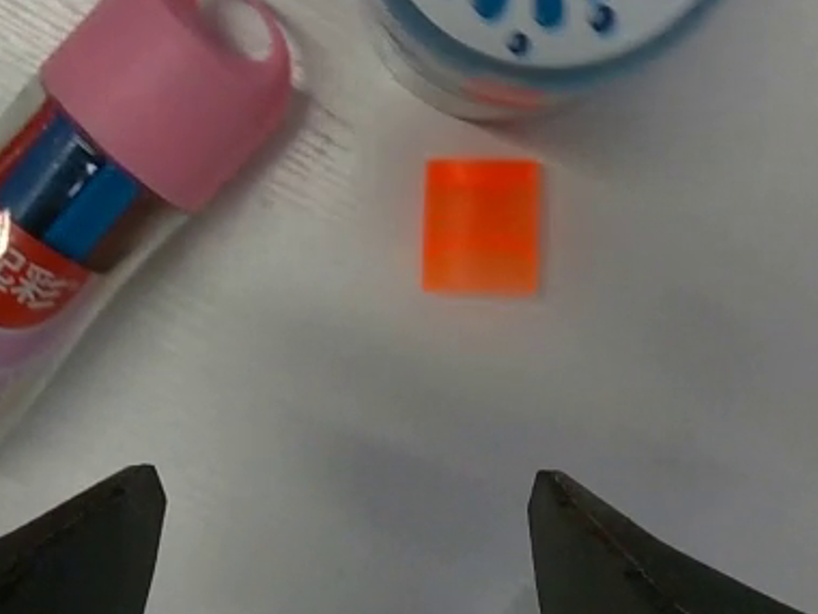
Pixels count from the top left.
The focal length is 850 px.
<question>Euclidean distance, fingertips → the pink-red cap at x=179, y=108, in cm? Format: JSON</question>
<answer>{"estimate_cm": 7.9}</answer>
